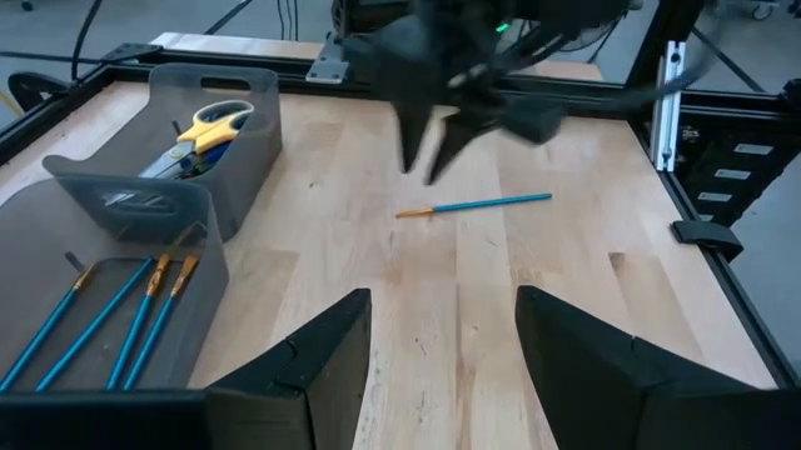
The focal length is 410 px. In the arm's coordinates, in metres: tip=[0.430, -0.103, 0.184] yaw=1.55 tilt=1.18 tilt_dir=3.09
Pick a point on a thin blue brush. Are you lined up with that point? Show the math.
Thin blue brush: pixel (482, 204)
Spot straight below the gripper: below the picture
Offset right in the picture ≈ 0.080 m
Offset up in the picture ≈ 0.253 m
Picture right, in the arm's axes = (cos(yaw), sin(yaw)) = (cos(1.55), sin(1.55)) = (0.021, 1.000)
Picture up, in the arm's axes = (-sin(yaw), cos(yaw)) = (-1.000, 0.021)
Move = offset right * picture right + offset up * picture up = 0.080 * (0.021, 1.000) + 0.253 * (-1.000, 0.021) = (-0.251, 0.085) m
New position = tip + move = (0.430, -0.103) + (-0.251, 0.085) = (0.179, -0.018) m
Distance to move = sqrt((-0.251)^2 + 0.085^2) = 0.265 m
Lined up (within 0.02 m)? 0.265 >= 0.02, so no
